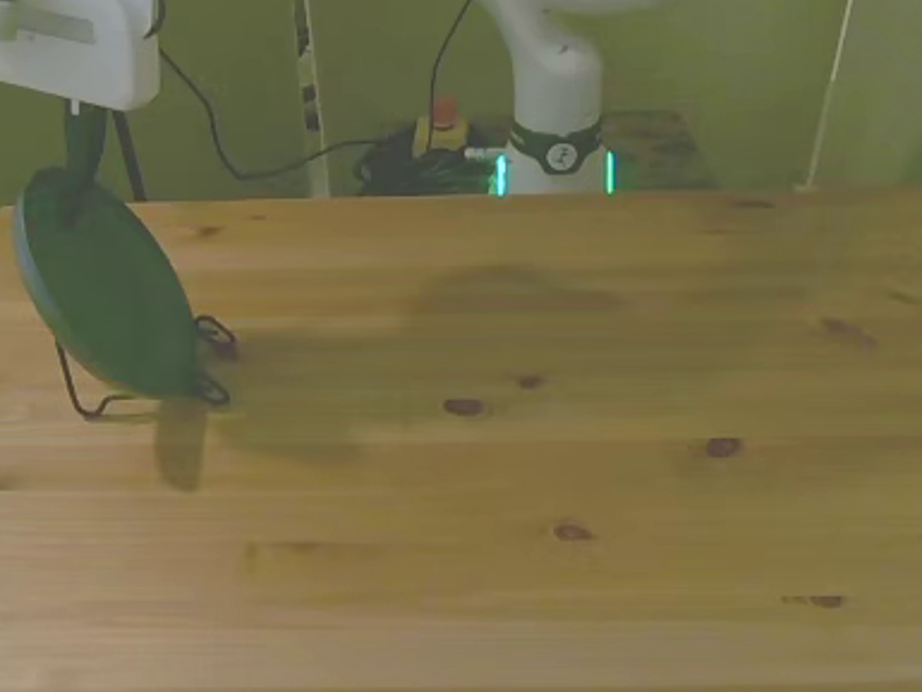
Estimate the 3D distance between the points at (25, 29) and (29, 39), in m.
0.007
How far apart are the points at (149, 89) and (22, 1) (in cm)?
9.6
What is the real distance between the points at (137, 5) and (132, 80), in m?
0.05
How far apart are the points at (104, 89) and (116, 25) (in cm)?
4.4
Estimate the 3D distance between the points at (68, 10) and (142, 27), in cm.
4.8
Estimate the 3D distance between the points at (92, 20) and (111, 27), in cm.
1.4
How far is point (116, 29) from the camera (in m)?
0.58
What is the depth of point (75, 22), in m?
0.59
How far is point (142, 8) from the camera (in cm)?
59.0
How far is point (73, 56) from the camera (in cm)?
60.0
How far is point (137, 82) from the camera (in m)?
0.60
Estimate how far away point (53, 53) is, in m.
0.60
